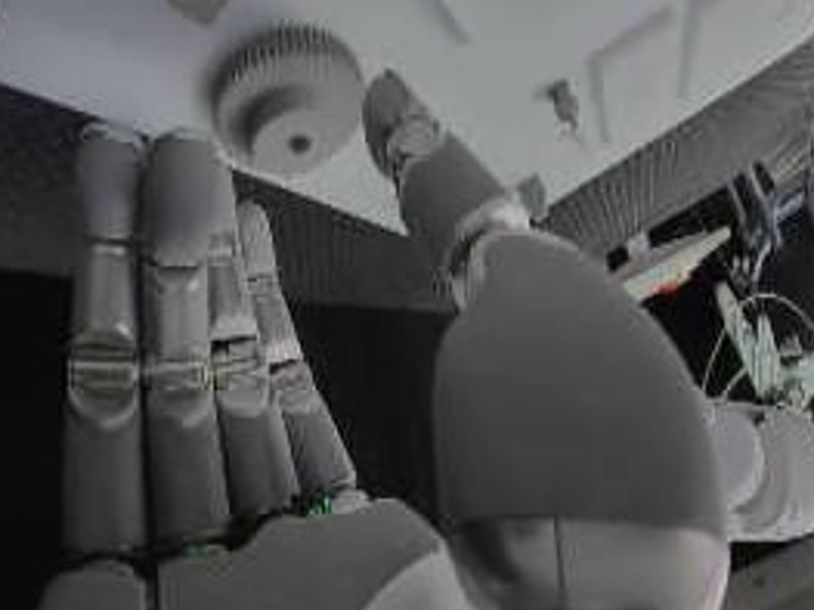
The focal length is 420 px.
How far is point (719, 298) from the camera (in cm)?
189.2
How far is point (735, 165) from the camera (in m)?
0.480
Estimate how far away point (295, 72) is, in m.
0.136
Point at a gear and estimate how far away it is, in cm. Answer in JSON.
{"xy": [283, 97], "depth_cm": 14.0}
